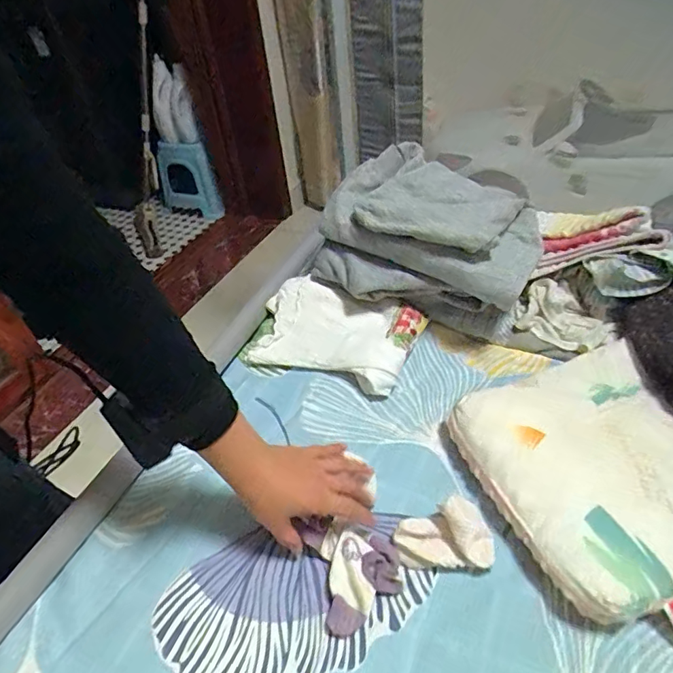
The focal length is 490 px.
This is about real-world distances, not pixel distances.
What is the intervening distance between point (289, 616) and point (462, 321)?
423 millimetres

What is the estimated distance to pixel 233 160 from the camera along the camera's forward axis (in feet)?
6.452

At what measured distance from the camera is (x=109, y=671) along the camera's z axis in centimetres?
43.4

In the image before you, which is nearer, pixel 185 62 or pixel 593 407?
pixel 593 407

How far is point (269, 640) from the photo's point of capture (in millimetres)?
454

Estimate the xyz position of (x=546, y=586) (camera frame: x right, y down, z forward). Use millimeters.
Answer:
(196, 233, 458)

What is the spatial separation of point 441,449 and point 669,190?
1527 millimetres

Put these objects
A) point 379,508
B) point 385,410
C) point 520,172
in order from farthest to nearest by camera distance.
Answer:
1. point 520,172
2. point 385,410
3. point 379,508

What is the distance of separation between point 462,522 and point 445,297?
0.296m

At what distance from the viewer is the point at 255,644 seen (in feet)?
1.478

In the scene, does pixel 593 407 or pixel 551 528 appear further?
pixel 593 407

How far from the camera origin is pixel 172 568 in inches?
19.38

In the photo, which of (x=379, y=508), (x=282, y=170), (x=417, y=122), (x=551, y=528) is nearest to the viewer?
(x=551, y=528)

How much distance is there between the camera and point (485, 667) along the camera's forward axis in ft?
1.383

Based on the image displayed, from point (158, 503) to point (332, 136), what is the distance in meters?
1.603

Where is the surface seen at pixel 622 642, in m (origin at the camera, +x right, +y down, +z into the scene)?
(0.253, 0.271, 0.435)

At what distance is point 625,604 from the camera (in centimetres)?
41.2

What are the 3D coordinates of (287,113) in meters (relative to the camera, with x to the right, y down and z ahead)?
(-0.186, -0.851, 1.878)

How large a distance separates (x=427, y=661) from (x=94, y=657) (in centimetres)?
29.9

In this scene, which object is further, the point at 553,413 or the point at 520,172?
the point at 520,172

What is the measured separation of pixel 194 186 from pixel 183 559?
70.91 inches

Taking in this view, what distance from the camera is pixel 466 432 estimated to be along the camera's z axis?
0.555 m

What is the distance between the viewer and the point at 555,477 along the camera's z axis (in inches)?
19.59
